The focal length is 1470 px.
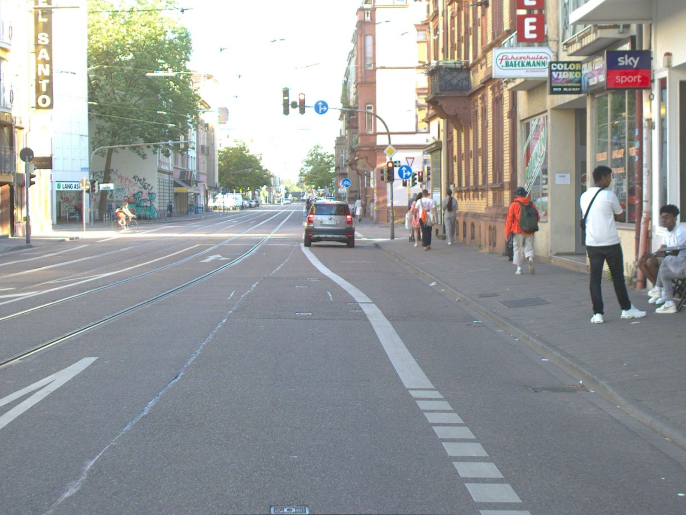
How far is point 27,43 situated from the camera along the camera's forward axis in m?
64.6

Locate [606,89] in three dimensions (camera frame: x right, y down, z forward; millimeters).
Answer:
(4626, -2918, 25792)

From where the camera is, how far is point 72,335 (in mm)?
17031

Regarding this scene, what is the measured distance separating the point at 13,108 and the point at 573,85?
39349 mm

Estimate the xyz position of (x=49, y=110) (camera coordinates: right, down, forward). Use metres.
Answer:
(-14.16, -7.06, 70.60)

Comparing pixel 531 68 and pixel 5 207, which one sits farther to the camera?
pixel 5 207

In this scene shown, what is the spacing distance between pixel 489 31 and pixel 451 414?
33.9 meters

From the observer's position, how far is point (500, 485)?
826 cm

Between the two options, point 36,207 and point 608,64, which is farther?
point 36,207

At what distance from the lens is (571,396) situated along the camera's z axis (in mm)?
12261

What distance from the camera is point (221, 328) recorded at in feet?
57.2

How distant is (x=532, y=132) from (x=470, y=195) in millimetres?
11173

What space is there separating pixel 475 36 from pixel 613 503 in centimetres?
4020

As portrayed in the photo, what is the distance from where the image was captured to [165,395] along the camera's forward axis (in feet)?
38.4

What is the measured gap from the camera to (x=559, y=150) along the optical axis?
3059 cm

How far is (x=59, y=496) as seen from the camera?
7790 mm

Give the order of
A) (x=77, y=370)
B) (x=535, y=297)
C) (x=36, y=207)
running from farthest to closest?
(x=36, y=207) > (x=535, y=297) > (x=77, y=370)

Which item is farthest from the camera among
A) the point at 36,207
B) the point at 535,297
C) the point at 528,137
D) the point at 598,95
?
the point at 36,207

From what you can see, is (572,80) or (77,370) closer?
(77,370)

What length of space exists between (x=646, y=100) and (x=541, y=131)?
12.1 m

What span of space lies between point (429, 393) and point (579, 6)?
1437 centimetres

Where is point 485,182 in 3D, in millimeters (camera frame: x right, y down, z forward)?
(4264, -2230, 43933)

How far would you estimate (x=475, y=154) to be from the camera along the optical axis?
47.1 meters
